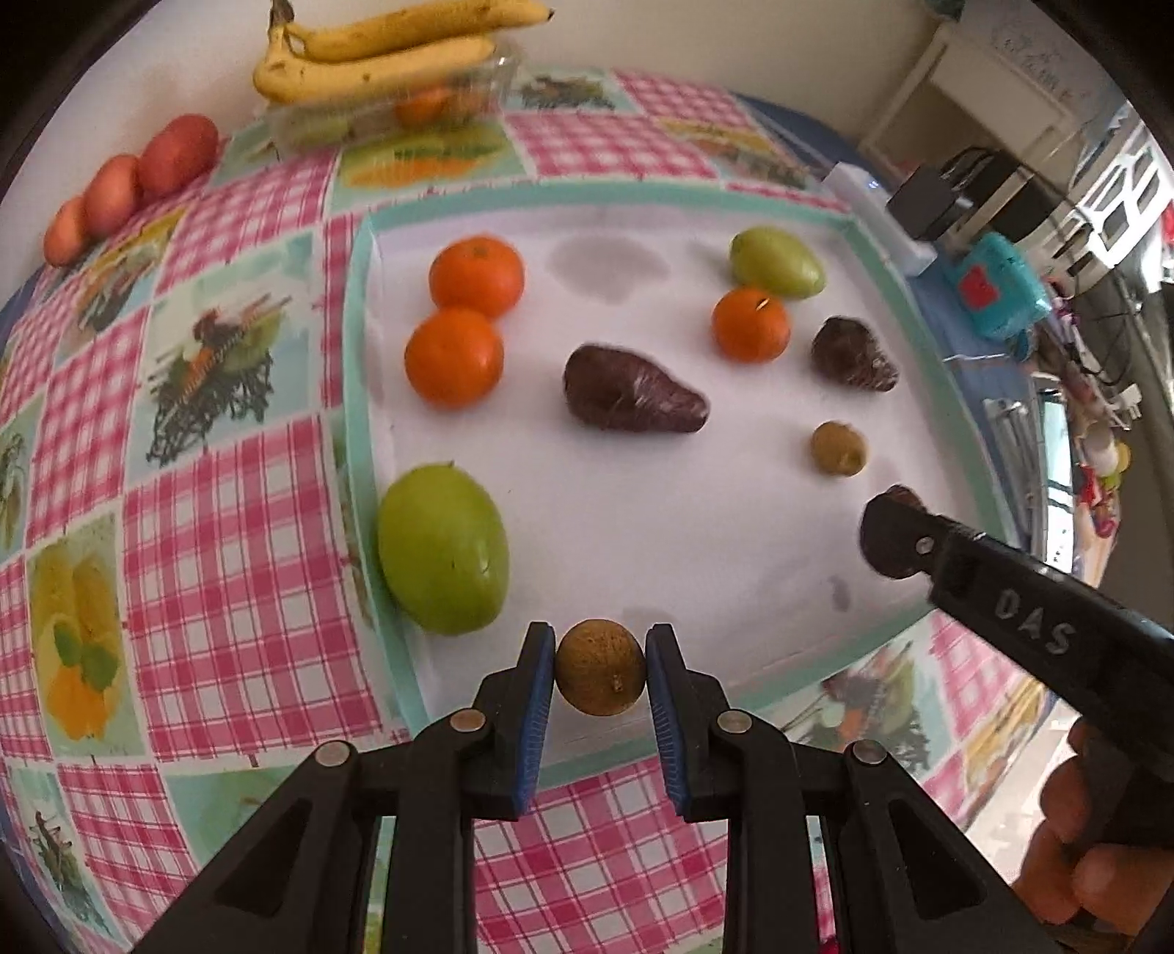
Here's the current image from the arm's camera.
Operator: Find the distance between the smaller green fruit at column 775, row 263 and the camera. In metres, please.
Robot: ~0.166 metres
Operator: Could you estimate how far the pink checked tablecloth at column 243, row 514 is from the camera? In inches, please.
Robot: ~5.1 inches
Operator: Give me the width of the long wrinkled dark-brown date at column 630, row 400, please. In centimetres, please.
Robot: ~2.6 centimetres
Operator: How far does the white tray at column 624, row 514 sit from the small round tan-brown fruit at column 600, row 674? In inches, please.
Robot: ~2.5 inches
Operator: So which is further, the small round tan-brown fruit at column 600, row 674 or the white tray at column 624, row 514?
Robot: The white tray
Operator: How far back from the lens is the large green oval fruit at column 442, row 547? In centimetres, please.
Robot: ~10.8 centimetres
